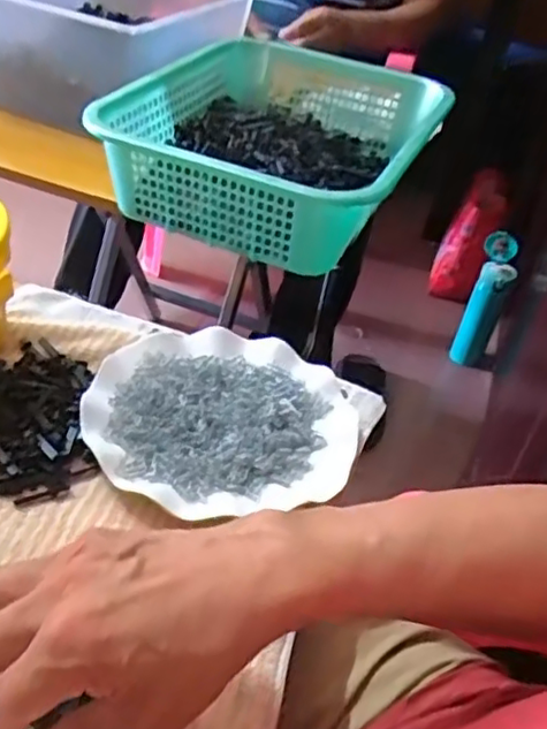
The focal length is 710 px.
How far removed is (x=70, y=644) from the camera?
25.6 centimetres

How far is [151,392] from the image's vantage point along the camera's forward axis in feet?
1.600

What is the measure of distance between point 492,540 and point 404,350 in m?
1.194

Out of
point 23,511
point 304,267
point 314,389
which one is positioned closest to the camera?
point 23,511

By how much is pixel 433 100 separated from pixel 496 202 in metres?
0.854

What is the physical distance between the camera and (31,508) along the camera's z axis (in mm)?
422

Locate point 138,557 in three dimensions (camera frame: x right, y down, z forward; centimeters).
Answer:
(-5.7, 8.2, 29.3)

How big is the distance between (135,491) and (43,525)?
5.9cm

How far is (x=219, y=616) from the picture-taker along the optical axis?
11.09 inches

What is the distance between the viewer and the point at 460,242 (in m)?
1.624

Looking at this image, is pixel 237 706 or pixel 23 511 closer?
pixel 237 706

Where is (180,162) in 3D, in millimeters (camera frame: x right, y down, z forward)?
(-84, -180, 651)

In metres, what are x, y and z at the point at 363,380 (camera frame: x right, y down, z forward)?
(0.162, 0.031, 1.314)

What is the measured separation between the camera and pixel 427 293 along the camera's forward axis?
1.672m

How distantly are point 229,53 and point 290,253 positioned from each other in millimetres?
373

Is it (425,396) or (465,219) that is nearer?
(425,396)

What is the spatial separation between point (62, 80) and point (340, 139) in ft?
1.139

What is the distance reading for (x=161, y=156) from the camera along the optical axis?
653 millimetres

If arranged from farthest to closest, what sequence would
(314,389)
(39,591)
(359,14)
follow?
1. (359,14)
2. (314,389)
3. (39,591)

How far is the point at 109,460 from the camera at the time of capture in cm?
43.6

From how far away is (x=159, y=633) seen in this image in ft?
0.887

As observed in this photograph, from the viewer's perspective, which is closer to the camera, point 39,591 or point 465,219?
point 39,591

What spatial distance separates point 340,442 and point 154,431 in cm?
12.7
